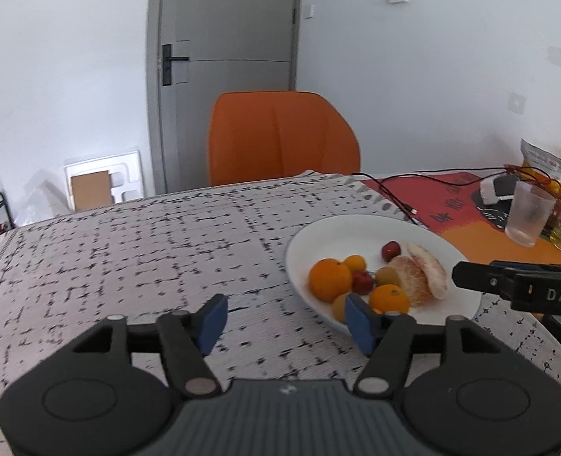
How far away from the viewer does the round white plate at pixel 441,250 sit (cm)? Just the number. -> 31
Am I right that the speckled white-and-black cloth at pixel 139,250 is closer to the camera than the point at 499,239, or not? (yes/no) -> yes
What is the direct line distance between the point at 534,202 and the speckled white-and-black cloth at pixel 139,250 (cm)? Just the number. -> 61
what is distance of the point at 389,329 to the camera
Give it in cm. Just the number. -> 9
Seen from the camera, which is farther off, the point at 234,374 or the point at 166,189? -> point at 166,189
what is distance between the point at 234,374 and the round white plate at pixel 441,250
Give it in cm. Just the number. -> 26
